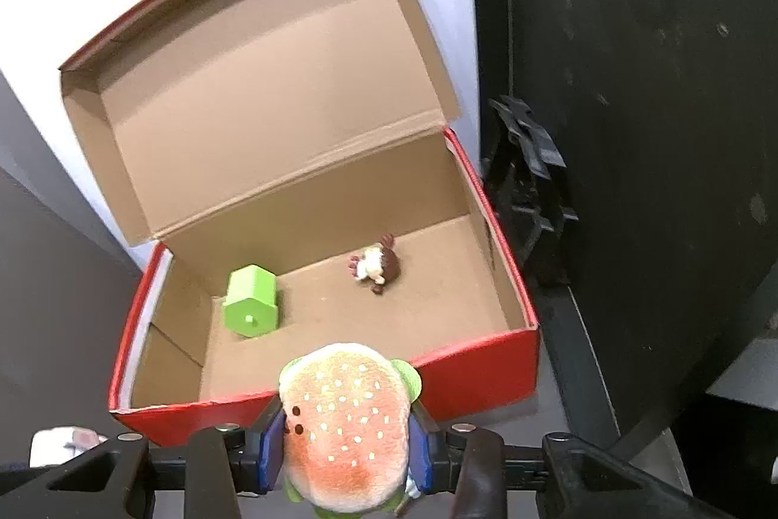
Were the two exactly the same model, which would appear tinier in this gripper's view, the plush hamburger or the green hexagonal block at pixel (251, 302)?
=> The green hexagonal block.
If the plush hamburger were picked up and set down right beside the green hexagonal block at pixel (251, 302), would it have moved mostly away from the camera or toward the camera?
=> Away from the camera.
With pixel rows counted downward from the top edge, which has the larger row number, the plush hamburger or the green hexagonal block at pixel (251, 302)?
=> The plush hamburger.
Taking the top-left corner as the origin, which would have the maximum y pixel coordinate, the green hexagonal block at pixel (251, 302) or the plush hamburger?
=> The plush hamburger.
